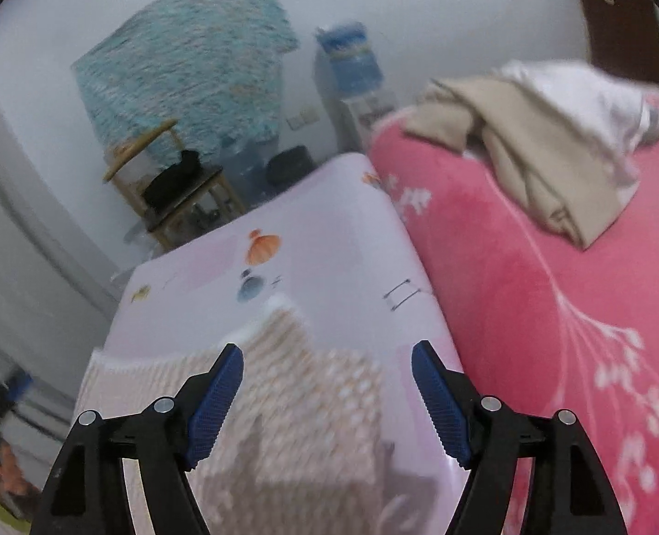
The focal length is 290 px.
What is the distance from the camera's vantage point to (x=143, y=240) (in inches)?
59.12

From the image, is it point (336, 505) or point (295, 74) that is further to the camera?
point (295, 74)

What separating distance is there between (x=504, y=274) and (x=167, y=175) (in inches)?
45.30

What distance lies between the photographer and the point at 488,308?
182 millimetres

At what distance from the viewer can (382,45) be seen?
110.8 centimetres

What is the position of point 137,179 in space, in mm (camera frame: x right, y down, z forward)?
(-1015, -479, 1213)

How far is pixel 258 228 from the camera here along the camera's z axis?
1.387ft

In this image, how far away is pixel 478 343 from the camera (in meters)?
0.18

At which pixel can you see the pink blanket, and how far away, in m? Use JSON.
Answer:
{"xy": [529, 296], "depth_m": 0.164}

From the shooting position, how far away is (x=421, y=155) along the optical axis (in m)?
0.31

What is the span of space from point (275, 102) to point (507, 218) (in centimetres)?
141.4

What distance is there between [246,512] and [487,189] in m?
0.34

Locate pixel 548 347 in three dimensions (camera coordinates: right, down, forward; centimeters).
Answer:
(14.2, 5.0, 13.8)

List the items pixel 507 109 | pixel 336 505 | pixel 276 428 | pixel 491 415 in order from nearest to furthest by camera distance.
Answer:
pixel 491 415
pixel 336 505
pixel 276 428
pixel 507 109

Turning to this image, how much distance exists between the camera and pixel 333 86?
128.0 centimetres

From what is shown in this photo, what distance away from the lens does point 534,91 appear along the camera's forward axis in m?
0.21

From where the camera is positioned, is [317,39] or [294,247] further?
[317,39]

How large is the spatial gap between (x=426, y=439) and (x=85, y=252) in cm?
159.3
